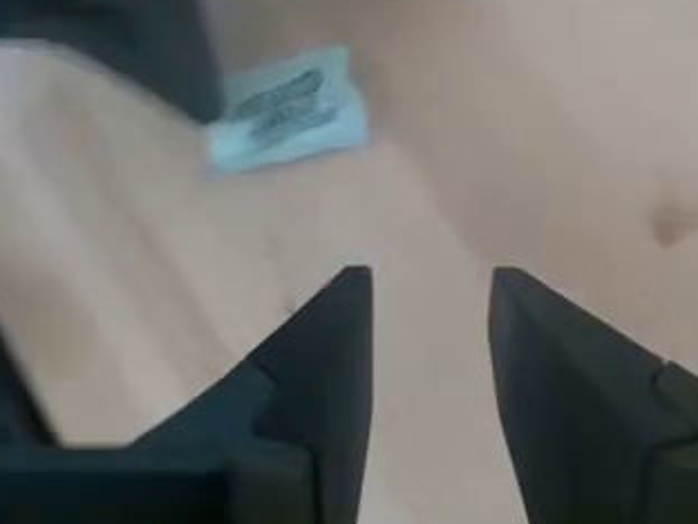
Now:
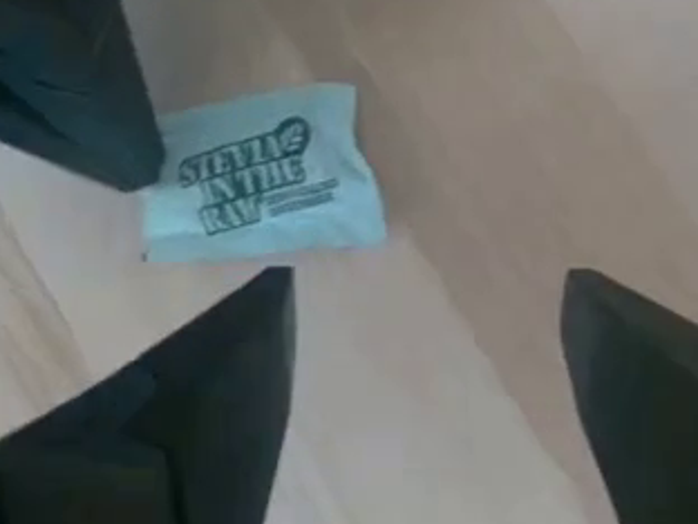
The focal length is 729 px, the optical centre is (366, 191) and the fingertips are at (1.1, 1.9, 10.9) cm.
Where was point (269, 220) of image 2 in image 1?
[295, 137]
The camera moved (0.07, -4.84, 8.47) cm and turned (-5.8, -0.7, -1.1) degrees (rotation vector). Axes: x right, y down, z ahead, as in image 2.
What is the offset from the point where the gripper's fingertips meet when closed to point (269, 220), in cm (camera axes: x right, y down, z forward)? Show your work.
In image 1: (295, 137)
Lens distortion: small
With the camera's turn undone = (295, 137) rotated by (5.8, 0.7, 1.1) degrees = (305, 61)
Parallax in y = 61 - 220 = -159 px
Pixels from centre = 61 - 191 = -130 px
Depth = (focal length · move down - pixels from centre · move ahead) / parallax = (729 · (-4.84) - (-130) · 8.47) / (-159) = (-3528.36 - (-1101.1)) / (-159) = -2427.26 / (-159) = 15.3 cm
Right of the camera = (x - centre x) · depth / focal length = (269 - 366) · 15.3 / 729 = -2.0 cm
Down from the camera = (y - centre y) · depth / focal length = (220 - 191) · 15.3 / 729 = 0.6 cm
From the fingertips = (right, down, depth) - fingertips = (-2.0, 0.6, 15.3) - (1.1, 1.9, 10.9) = (-3.1, -1.3, 4.4) cm
Would the fingertips close on that exact spot? no
